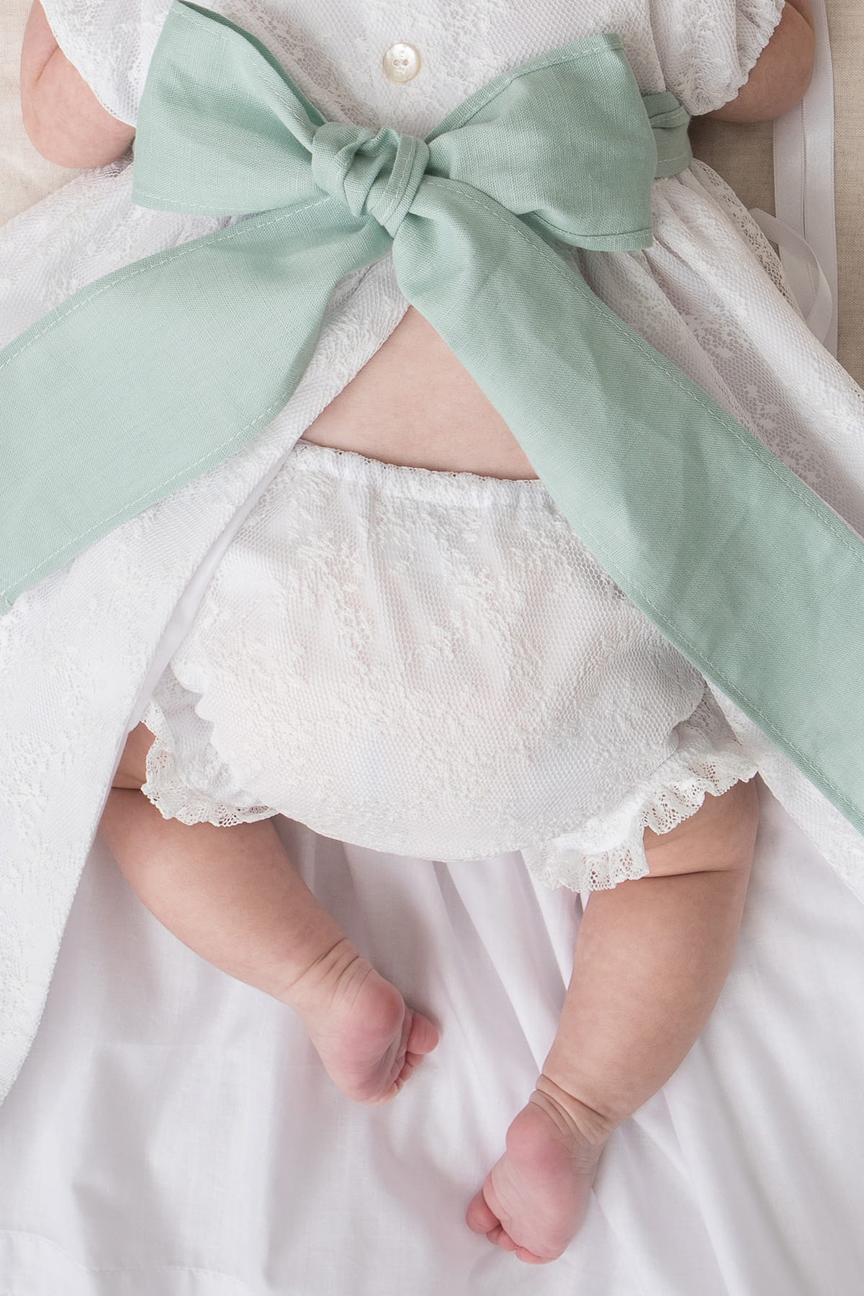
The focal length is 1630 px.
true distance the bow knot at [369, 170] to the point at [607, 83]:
102 millimetres
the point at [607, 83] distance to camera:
637 millimetres
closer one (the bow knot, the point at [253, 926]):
the bow knot
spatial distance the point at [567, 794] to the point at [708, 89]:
305 millimetres
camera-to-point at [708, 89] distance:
692 millimetres
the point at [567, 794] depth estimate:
656 millimetres
